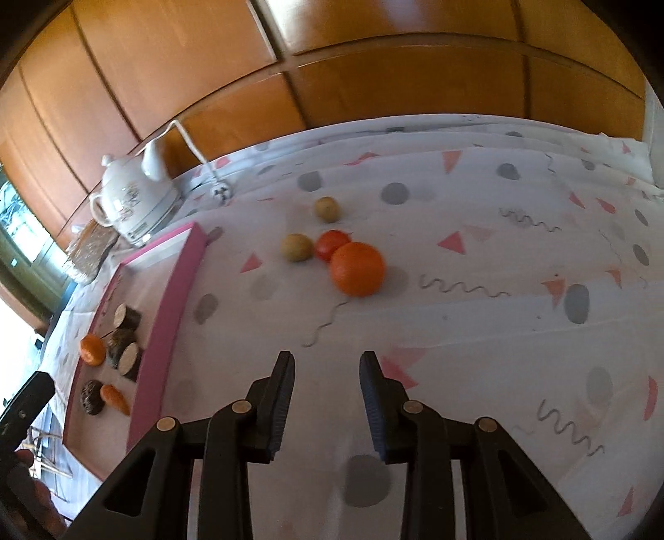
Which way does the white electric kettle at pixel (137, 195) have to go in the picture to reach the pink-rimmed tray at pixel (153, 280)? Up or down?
down
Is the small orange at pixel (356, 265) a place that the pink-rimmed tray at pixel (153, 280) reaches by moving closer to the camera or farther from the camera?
closer
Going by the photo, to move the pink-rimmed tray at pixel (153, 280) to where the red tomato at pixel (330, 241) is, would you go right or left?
right
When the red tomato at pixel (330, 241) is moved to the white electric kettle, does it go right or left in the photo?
left
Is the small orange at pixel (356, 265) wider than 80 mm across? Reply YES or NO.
NO
